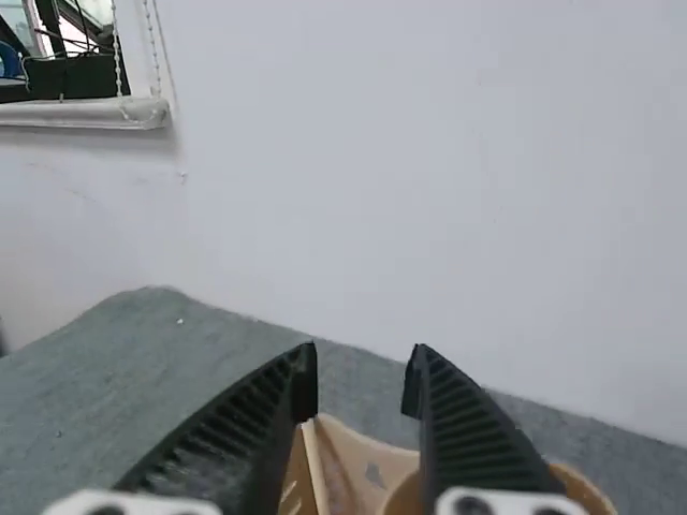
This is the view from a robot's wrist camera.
Question: What's the distance from my viewpoint to the white wall near x=429, y=161 in centimetres? Just the number.
Answer: 39.0

Question: Camera-to-spot at pixel x=545, y=68 range in centimetres? Just the number.
Answer: 32.3

Question: How far from the camera would you say the spot at pixel x=248, y=81 is in centimetres? Just the number.
Answer: 44.7

